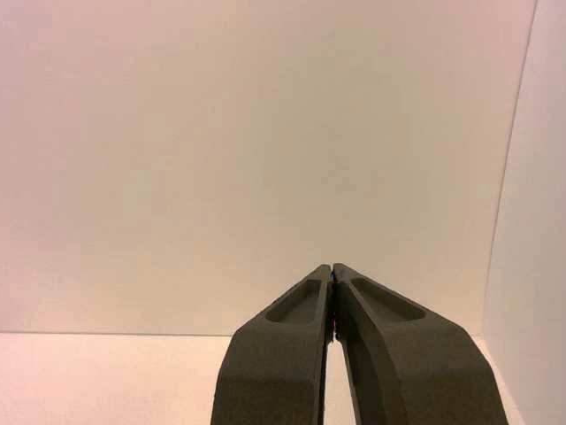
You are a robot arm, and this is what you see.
### Verify: the spot at pixel (10, 62) has smaller depth from the camera than the spot at pixel (437, 336). Answer yes or no.
No

### From where the camera is, is the spot at pixel (108, 289) the more distant one compared to the spot at pixel (398, 336)? Answer yes or no.
Yes

### I want the one farther from the camera, the spot at pixel (536, 101) or the spot at pixel (93, 131).
spot at pixel (93, 131)

### Checking: how far is the spot at pixel (381, 142) from my camera right now in millimetres? Leave out the unit.
462

### how far apart the spot at pixel (437, 336) and the spot at pixel (381, 142)
Measure in millimetres. Leave out the unit.
412

### Distance, the spot at pixel (93, 131) to the spot at pixel (398, 336) in millimetres? Leave out the unit.
507

